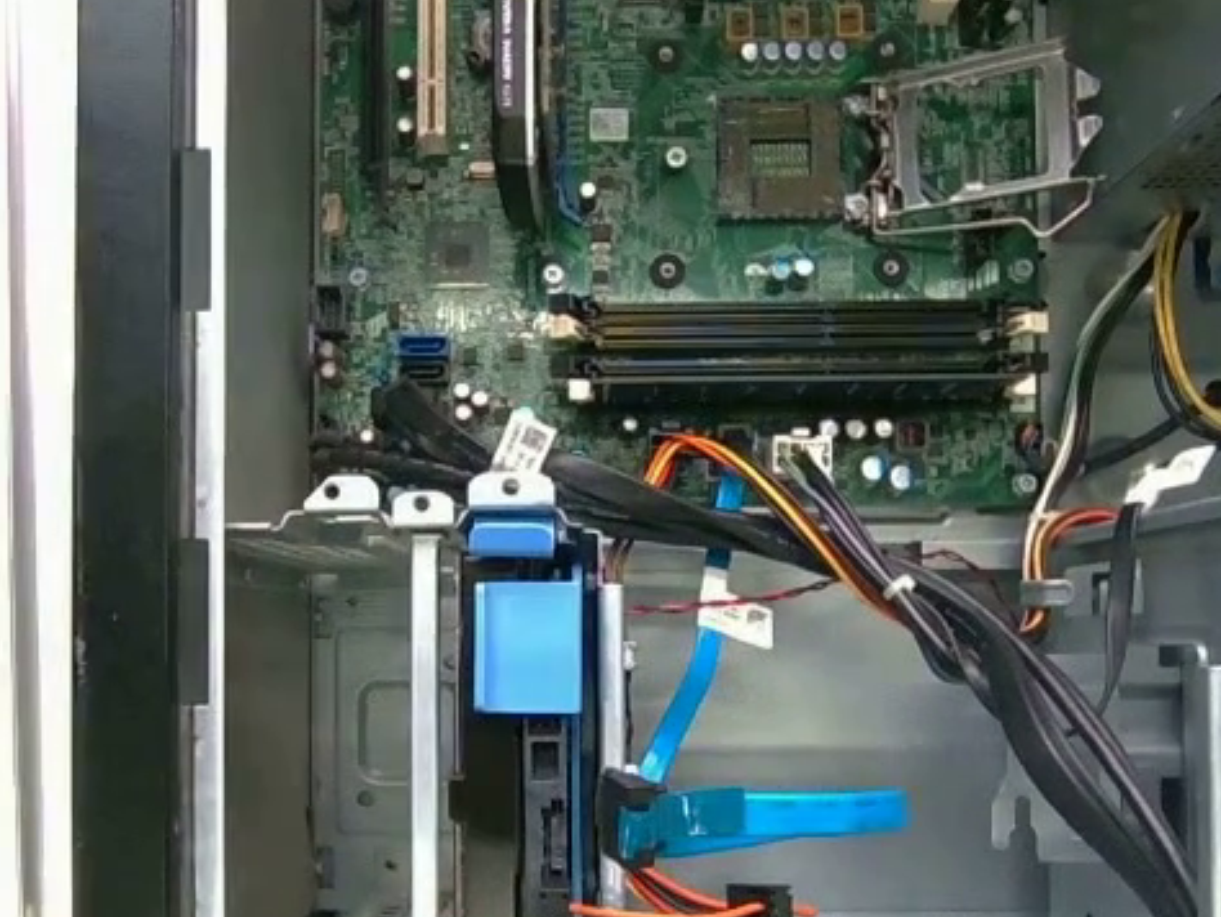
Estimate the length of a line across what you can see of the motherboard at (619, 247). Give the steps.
Actual size ≈ 24.4 cm
Edges: (318, 247), (1039, 247)
Size in pixels = 1039 - 318 = 721 px
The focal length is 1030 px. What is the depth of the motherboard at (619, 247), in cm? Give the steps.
Distance from the camera = focal length * actual size / size in pixels = 1030 * 24.4 / 721 = 34.9 cm
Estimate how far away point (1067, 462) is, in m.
0.334
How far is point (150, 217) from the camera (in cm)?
19.2
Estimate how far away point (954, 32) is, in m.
0.344
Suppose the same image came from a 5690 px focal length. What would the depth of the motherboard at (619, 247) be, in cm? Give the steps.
Distance from the camera = focal length * actual size / size in pixels = 5690 * 24.4 / 721 = 192.6 cm
